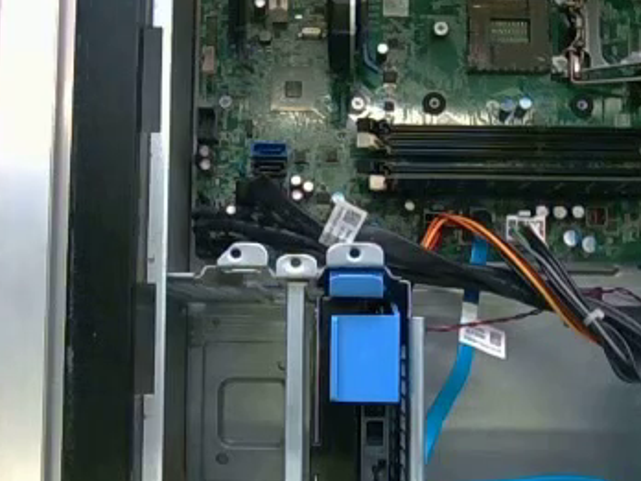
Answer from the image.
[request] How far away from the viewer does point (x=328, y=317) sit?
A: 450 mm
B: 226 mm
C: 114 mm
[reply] B
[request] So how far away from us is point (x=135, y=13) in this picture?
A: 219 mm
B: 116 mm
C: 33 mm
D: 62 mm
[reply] A
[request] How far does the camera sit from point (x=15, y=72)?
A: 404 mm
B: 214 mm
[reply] A
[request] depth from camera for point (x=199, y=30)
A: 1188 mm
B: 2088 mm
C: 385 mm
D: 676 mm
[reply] C
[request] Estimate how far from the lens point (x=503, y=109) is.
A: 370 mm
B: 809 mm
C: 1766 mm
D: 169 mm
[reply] A
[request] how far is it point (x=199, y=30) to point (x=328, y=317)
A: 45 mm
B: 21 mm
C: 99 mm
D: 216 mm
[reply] D
